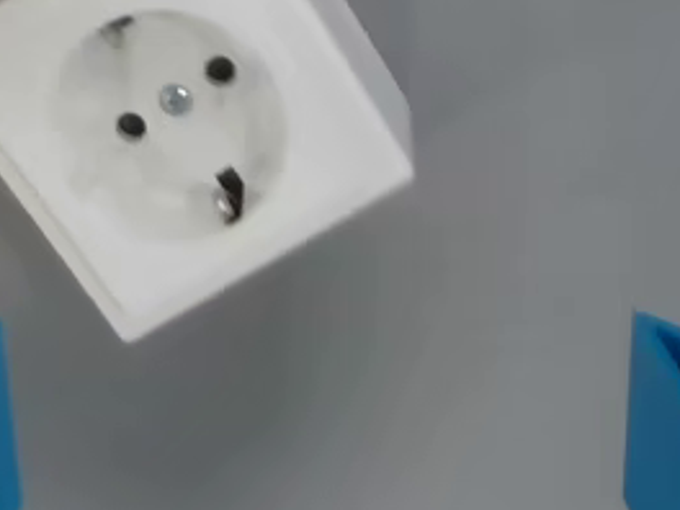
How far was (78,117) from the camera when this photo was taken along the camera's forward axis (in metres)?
0.270

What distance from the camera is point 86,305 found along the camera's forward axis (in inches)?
12.88

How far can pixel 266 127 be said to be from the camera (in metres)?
0.271

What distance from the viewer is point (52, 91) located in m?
0.262

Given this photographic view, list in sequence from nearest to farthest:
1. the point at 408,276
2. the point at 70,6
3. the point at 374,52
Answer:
1. the point at 70,6
2. the point at 374,52
3. the point at 408,276

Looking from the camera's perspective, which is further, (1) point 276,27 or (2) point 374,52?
(2) point 374,52

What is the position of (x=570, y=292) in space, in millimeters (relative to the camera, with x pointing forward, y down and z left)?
(327, 8, -48)

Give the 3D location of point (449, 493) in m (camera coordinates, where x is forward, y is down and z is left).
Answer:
(0.345, 0.053, -0.024)

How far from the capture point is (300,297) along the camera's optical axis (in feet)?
1.073

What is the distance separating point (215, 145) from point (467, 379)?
0.287 feet

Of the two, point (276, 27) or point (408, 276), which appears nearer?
point (276, 27)

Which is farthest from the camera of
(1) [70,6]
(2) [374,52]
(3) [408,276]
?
(3) [408,276]

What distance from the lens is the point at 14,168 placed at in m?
0.269

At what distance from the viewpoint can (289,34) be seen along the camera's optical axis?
0.848 ft

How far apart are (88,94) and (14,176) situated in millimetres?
19

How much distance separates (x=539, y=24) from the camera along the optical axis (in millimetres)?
307

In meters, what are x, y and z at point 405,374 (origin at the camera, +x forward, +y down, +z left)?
(0.334, 0.026, -0.014)

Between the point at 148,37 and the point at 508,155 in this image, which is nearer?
the point at 148,37

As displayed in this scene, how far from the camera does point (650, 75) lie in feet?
1.021

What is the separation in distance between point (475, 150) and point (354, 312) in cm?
4.3

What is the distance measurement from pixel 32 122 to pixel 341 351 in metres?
0.096

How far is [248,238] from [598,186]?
0.277 feet

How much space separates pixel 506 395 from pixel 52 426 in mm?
99
